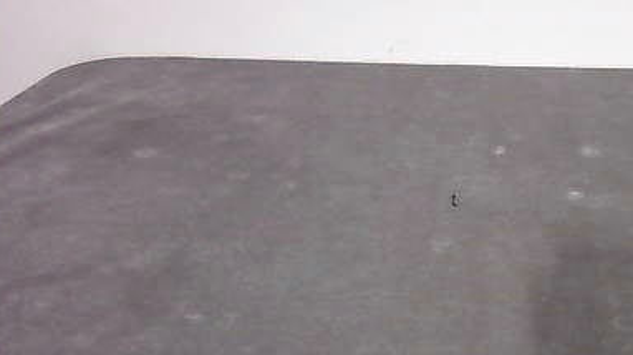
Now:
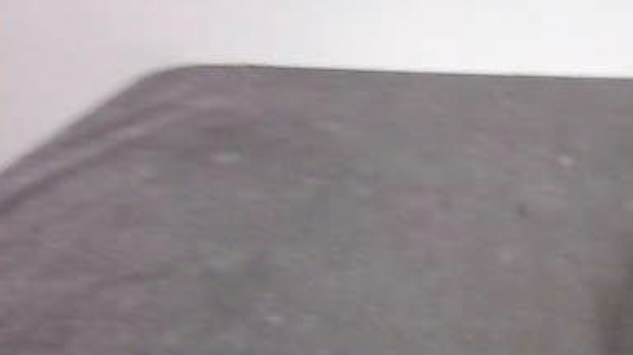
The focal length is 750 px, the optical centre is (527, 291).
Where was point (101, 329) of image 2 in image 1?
[10, 333]
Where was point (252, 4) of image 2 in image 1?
out of view
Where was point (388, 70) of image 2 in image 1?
[316, 61]
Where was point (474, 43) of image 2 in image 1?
[404, 34]
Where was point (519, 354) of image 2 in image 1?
[450, 344]
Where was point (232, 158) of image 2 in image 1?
[151, 153]
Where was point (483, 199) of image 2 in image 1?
[413, 190]
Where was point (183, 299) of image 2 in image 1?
[97, 299]
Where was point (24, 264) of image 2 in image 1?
out of view
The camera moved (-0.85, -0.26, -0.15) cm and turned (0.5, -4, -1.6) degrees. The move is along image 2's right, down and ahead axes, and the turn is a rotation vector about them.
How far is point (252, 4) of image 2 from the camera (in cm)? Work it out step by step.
Match in image 1: out of view, so can't triangulate
Depth by eye ≈ 66.3 cm
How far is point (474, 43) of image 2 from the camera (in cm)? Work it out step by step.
Match in image 1: (404, 34)
Lens distortion: small
Without the rotation = (404, 34) rotated by (-0.5, 4, 1.6) degrees = (465, 41)
Disparity in x = 465 - 474 = -9 px, too small to triangulate
Depth by eye ≈ 67.7 cm
